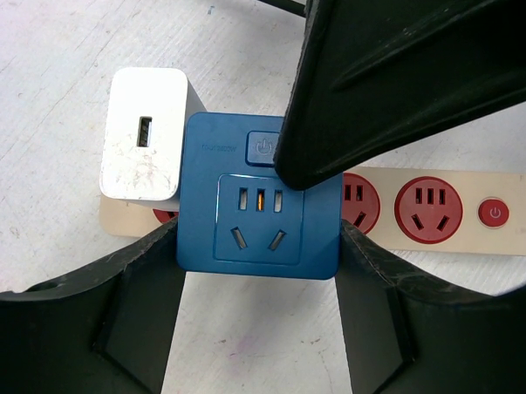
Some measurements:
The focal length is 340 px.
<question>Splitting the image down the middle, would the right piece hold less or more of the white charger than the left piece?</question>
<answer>Less.</answer>
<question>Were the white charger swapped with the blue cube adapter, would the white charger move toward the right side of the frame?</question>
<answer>Yes.</answer>
